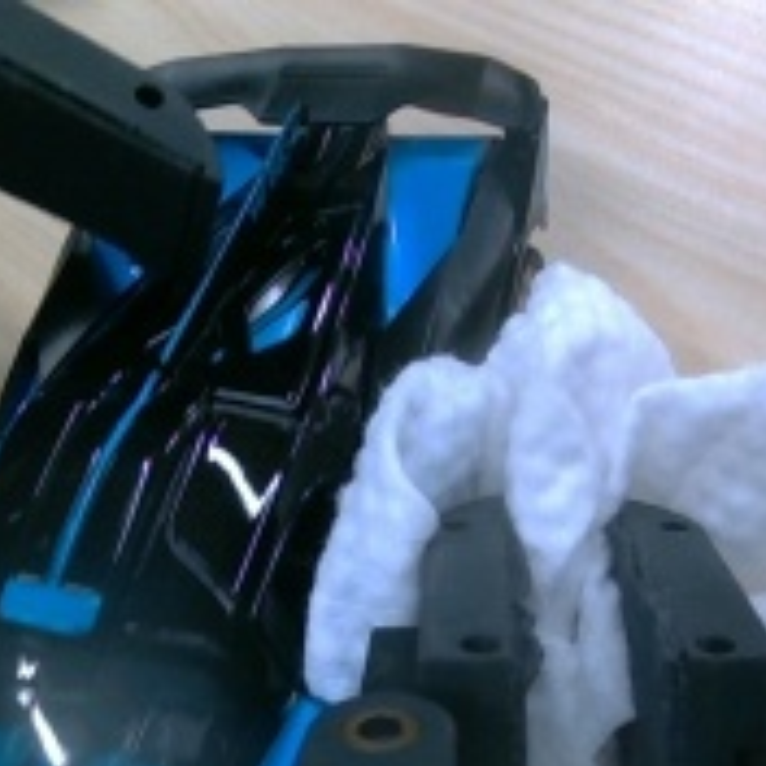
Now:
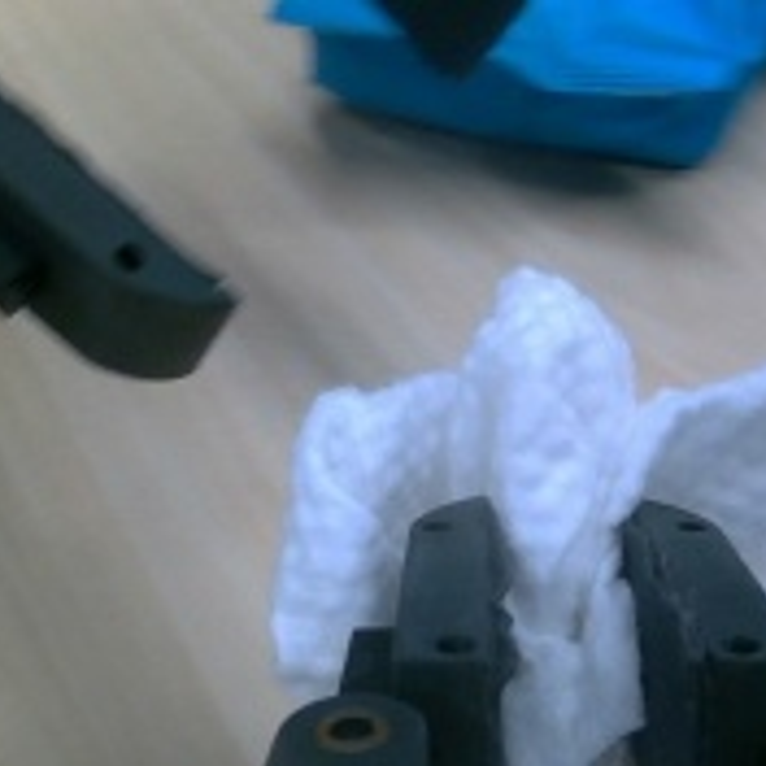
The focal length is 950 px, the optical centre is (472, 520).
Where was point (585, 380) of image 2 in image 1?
moved
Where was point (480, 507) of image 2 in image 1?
moved
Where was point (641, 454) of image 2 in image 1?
moved
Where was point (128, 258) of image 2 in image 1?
moved
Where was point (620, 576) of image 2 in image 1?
moved
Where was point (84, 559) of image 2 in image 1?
out of view
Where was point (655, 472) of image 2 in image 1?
moved
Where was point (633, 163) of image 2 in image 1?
out of view
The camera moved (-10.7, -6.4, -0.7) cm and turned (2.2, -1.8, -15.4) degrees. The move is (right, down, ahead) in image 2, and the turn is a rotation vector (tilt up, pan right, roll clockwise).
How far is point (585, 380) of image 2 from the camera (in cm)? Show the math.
Same point in image 1: it moved, so can't triangulate
Depth ≈ 9.1 cm
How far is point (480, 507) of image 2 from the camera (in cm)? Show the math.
Same point in image 1: it moved, so can't triangulate
Depth ≈ 8.9 cm
